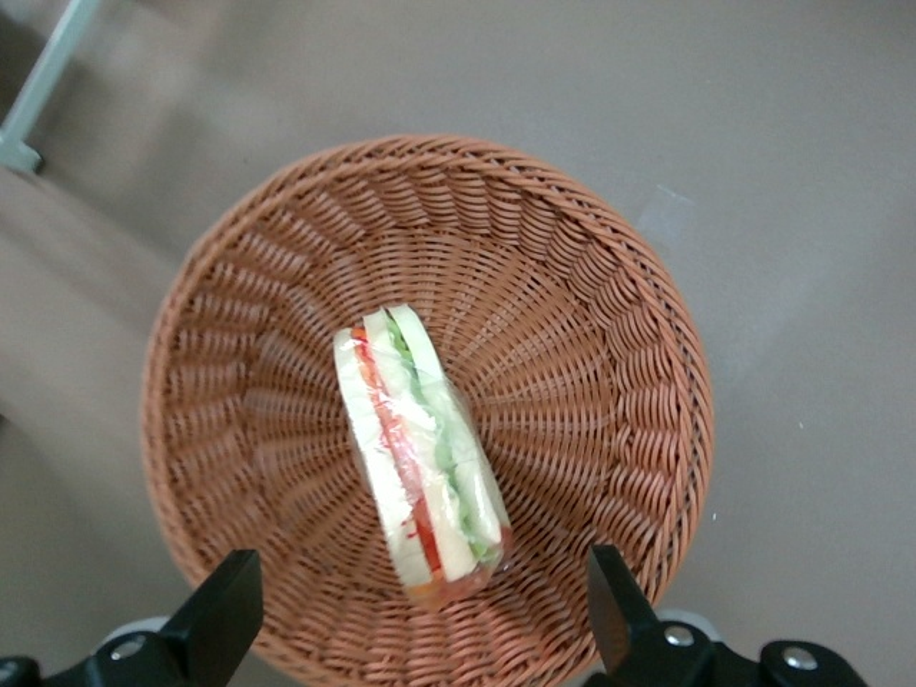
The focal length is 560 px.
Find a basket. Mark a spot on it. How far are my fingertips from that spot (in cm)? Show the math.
Where the fingertips would meet: at (421, 529), depth ≈ 16.3 cm
Basket: at (600, 329), depth ≈ 31.5 cm
Forward = object depth − fingertip depth = 31.5 − 16.3 = 15.2 cm
Right of the fingertips ≈ 9.0 cm
Down from the fingertips ≈ -6.5 cm
Straight-line distance = √(forward² + right² + down²) = √(15.2² + 9.0² + (-6.5)²) = 18.8 cm
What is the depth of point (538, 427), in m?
0.316
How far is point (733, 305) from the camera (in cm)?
31.7
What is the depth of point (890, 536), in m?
0.314
